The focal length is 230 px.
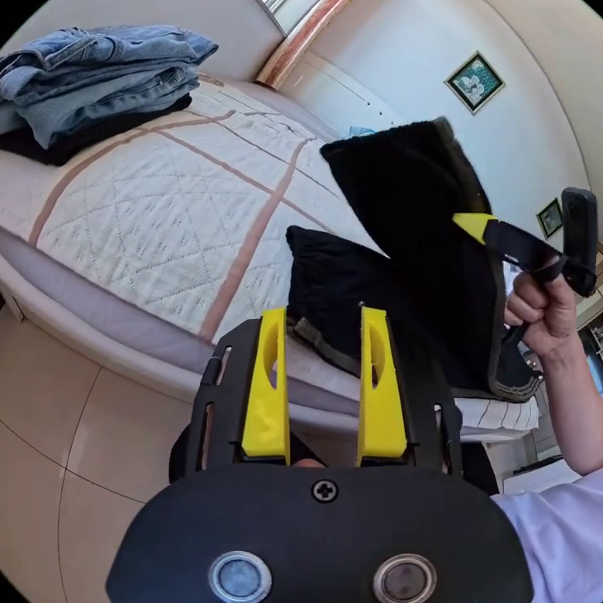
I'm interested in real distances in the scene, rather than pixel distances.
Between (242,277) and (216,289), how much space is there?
0.090ft

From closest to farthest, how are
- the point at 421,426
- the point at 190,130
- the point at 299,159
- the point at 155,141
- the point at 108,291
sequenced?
the point at 421,426 < the point at 108,291 < the point at 155,141 < the point at 190,130 < the point at 299,159

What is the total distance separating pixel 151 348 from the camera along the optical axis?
0.21 metres

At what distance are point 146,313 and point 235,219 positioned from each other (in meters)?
0.14

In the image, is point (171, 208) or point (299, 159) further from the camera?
point (299, 159)

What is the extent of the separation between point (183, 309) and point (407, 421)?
201mm

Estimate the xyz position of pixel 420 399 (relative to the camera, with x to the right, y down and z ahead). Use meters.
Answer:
(0.042, 0.034, 0.070)

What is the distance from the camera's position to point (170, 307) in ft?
0.64

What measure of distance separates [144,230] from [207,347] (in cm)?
12.8

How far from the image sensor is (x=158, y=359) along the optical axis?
0.22m

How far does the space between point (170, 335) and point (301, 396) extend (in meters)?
0.17

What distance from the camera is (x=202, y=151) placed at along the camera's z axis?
276mm

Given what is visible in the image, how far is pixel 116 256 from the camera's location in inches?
6.88

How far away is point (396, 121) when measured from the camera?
6.449 feet

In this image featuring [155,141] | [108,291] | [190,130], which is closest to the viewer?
[108,291]

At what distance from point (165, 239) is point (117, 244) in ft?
0.16

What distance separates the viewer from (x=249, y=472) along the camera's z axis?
0.159ft

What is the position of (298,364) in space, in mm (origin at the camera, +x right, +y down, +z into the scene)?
(-4, 69, 246)

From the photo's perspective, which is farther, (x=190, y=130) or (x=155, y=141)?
(x=190, y=130)

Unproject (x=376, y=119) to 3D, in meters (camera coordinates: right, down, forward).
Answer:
(0.774, -1.986, 1.986)

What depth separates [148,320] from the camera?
194mm

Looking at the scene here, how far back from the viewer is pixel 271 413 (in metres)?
0.07

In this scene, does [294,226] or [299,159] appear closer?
[294,226]
